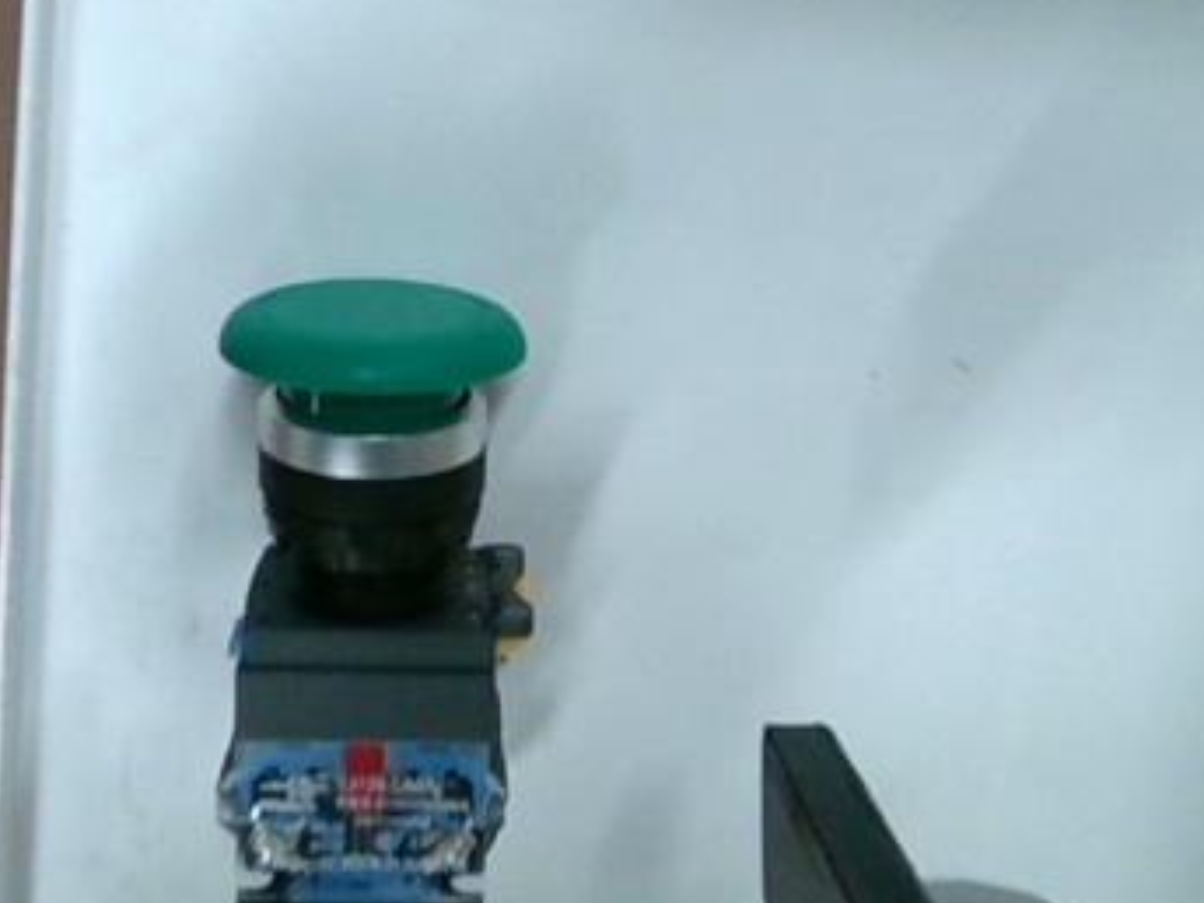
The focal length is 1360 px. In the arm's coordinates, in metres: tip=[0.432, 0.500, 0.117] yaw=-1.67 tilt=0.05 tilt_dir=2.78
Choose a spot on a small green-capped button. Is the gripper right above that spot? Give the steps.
Small green-capped button: at (365, 586)
Spot straight below the gripper: (365, 739)
Offset right in the picture ≈ 0.000 m
Offset up in the picture ≈ 0.017 m
Picture right, in the arm's axes = (cos(yaw), sin(yaw)) = (cos(-1.67), sin(-1.67)) = (-0.099, -0.995)
Picture up, in the arm's axes = (-sin(yaw), cos(yaw)) = (0.995, -0.099)
Move = offset right × picture right + offset up × picture up = 0.000 × (-0.099, -0.995) + 0.017 × (0.995, -0.099) = (0.017, -0.002) m
Goal = tip + move = (0.432, 0.500) + (0.017, -0.002) = (0.449, 0.498) m
Length of the move = √(0.017² + (-0.002)²) = 0.017 m
Lined up (within 0.02 m)? 0.017 < 0.02, so yes
